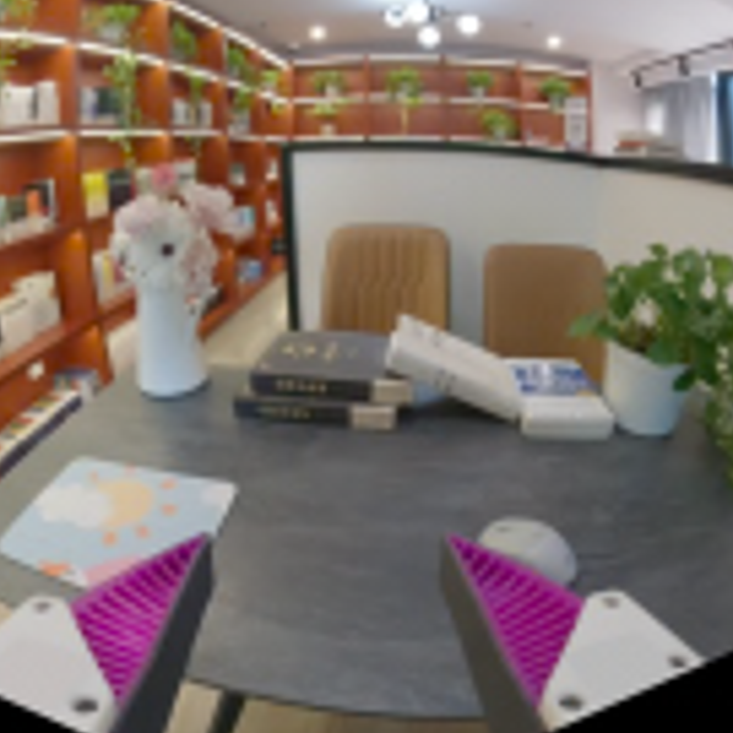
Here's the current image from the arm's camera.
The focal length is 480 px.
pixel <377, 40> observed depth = 3.88 m
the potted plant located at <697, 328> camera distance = 0.47 m
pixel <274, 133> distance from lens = 4.20 m
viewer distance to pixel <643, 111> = 3.72 m
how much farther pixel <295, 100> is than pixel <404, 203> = 2.81 m
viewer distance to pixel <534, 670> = 0.08 m
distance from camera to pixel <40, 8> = 1.29 m
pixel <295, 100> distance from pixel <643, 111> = 3.70 m
